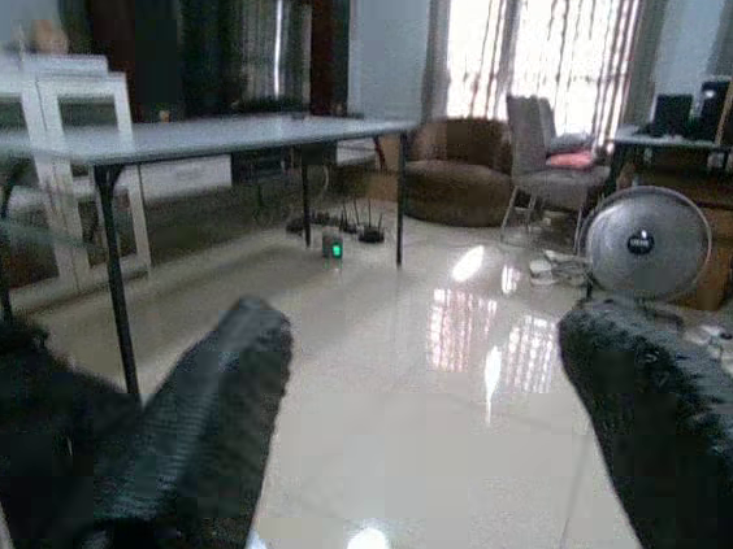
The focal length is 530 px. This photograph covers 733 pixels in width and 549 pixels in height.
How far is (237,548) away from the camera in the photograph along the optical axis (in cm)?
7.0

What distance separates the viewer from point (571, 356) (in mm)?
102

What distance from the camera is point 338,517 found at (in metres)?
1.057

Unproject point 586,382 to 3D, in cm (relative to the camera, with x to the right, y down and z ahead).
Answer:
(4.1, 2.0, 9.7)

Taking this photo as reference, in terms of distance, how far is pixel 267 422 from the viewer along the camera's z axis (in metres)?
0.081

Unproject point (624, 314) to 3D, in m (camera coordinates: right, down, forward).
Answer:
(0.047, 0.007, 0.093)

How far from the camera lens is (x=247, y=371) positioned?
7.8 centimetres

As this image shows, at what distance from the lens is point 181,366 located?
0.079m

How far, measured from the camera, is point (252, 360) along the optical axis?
0.080 meters

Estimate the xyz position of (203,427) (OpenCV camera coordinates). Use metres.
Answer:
(-0.020, 0.019, 0.065)

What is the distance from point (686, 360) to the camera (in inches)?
2.78

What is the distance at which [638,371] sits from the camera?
0.243ft
